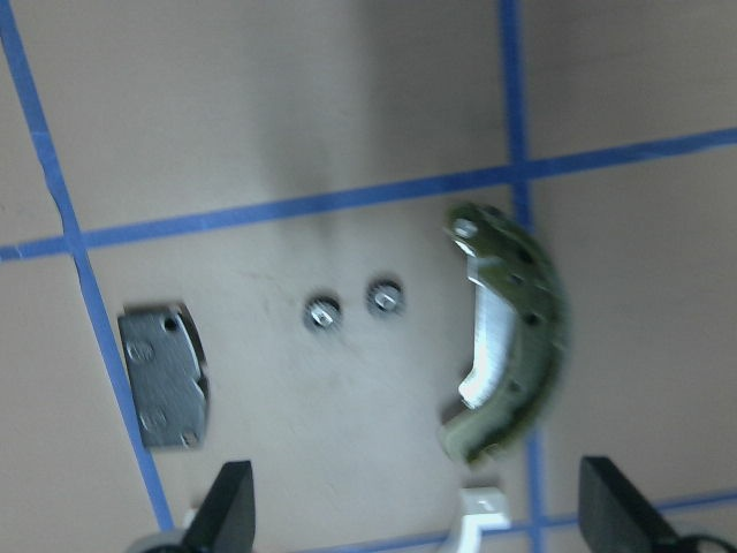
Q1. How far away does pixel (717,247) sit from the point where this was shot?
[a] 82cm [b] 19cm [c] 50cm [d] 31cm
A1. [d] 31cm

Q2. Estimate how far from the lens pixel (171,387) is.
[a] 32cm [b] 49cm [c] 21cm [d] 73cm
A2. [a] 32cm

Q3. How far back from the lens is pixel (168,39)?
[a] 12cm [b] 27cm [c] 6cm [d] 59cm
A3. [b] 27cm

